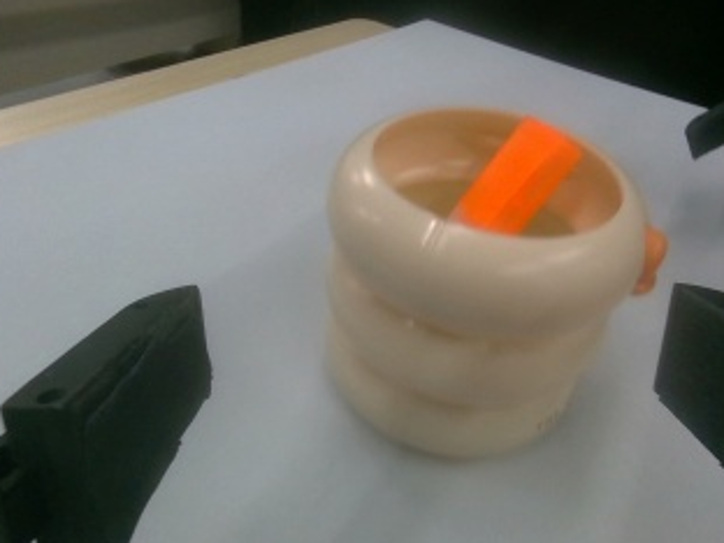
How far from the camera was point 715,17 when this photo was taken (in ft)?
1.815

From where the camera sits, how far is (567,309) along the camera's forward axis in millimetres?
132

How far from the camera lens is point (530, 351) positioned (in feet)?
0.478

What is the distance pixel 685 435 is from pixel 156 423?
0.210 metres

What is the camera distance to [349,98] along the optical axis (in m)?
0.412

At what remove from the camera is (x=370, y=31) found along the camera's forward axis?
23.94 inches

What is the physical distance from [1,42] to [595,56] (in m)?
1.313

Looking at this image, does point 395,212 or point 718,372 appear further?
point 395,212

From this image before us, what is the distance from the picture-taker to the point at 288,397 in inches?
7.98

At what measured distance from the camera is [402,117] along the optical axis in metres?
0.173

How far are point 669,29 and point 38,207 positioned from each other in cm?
67.3

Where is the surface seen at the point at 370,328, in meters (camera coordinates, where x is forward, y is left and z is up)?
(0.157, -0.003, -0.018)

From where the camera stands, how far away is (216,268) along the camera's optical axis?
0.255 metres

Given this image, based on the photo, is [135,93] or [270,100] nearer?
[270,100]

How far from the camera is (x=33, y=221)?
0.270 meters

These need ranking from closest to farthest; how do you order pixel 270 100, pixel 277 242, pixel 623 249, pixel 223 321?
pixel 623 249 → pixel 223 321 → pixel 277 242 → pixel 270 100

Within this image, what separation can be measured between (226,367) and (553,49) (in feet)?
2.199

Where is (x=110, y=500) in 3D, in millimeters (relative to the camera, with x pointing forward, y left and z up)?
(65, 32, -29)

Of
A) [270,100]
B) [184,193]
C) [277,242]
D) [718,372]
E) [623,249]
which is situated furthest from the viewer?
[270,100]

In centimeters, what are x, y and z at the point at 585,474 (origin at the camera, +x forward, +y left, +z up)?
(18.5, -8.4, -7.6)

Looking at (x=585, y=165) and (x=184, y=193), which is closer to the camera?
(x=585, y=165)

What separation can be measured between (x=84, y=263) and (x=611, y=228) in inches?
9.26

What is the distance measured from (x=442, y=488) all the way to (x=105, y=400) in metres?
0.143
